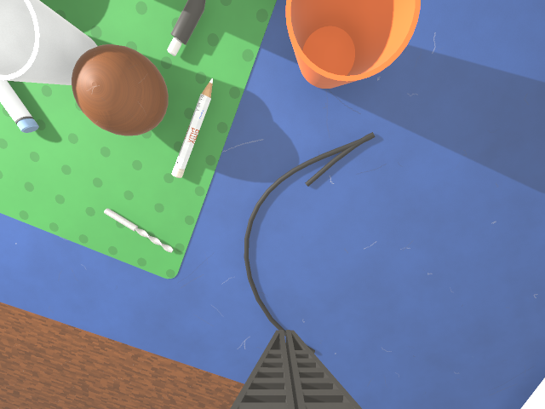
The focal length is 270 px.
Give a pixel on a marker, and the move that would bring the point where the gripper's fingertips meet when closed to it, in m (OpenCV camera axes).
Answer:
[16, 108], offset (-0.249, -0.152, 0.141)

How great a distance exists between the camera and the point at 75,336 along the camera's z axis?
3.953ft

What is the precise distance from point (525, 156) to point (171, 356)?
17.44 inches

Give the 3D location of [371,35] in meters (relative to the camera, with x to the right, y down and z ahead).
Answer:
(0.076, -0.129, 0.204)

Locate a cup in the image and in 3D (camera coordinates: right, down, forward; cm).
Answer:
(348, 37), at (6.7, -14.7, 23.4)

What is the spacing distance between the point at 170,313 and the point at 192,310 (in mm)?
27

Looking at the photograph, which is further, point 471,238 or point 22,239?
point 22,239

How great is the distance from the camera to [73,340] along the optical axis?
121.1 cm

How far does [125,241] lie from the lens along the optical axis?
0.971ft

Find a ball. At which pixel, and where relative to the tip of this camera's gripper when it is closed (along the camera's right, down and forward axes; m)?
[119, 89], offset (-0.116, -0.144, 0.080)

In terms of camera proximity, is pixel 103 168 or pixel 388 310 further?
pixel 388 310

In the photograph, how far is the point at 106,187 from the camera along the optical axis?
282 millimetres

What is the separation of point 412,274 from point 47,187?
0.405 m

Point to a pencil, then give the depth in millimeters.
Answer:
[192,131], 254 millimeters

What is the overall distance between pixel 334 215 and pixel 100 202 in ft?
0.821

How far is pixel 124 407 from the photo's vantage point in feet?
4.238

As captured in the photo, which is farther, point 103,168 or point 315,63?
point 103,168

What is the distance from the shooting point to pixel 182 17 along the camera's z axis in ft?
0.747

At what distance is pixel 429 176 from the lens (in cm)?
26.4

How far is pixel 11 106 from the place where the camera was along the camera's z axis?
0.253 meters

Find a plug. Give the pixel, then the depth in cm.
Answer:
(186, 25), 22.9 cm

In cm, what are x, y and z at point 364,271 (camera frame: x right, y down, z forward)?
(10.0, 7.3, 29.1)
